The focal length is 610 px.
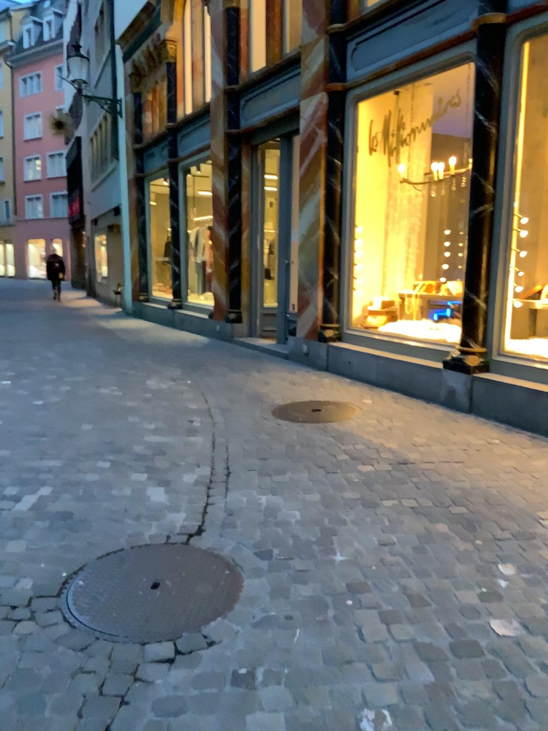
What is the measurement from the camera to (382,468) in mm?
3729

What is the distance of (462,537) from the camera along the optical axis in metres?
2.84

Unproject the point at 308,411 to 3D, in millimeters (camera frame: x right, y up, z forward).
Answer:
(286, -433, 4918)

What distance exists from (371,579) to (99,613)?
1071 mm

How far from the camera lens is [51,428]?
4.44 metres

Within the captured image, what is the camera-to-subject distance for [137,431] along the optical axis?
4426mm

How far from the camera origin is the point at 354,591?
7.93ft

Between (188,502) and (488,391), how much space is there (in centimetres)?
268

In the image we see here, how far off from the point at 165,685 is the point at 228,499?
1.43 metres

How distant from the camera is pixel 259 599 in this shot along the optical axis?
7.81 feet

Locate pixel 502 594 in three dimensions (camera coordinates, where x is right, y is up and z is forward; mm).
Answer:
(890, -917, 2367)

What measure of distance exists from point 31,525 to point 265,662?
4.91 feet

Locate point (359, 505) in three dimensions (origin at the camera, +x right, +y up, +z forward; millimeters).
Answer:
(456, -777, 3207)

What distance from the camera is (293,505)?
3.23 metres

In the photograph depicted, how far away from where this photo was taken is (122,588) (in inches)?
96.9

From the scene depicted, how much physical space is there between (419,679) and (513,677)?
297 mm

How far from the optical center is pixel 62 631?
2.18 meters

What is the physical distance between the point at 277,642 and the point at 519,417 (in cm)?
305
